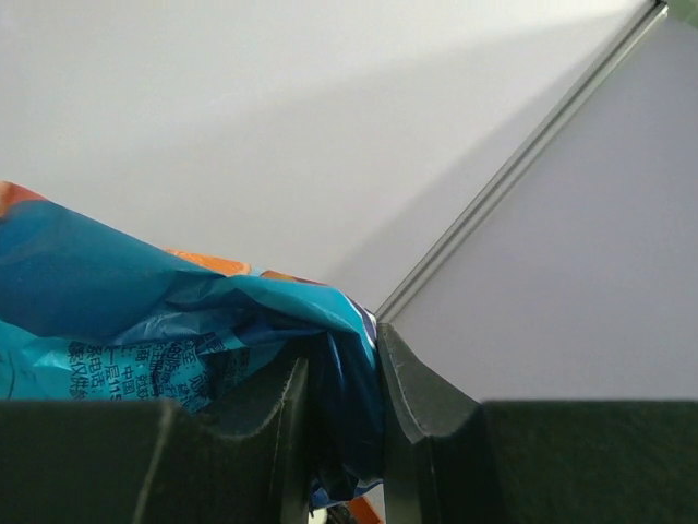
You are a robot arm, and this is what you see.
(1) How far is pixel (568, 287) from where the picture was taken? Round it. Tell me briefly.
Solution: Somewhere near 0.76 m.
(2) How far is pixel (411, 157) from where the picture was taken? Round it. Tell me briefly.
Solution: Somewhere near 0.57 m.
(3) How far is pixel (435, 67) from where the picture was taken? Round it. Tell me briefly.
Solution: Somewhere near 0.47 m.
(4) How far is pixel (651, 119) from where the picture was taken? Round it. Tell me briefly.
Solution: Somewhere near 0.71 m.
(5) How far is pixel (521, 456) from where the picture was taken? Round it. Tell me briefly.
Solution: Somewhere near 0.03 m.
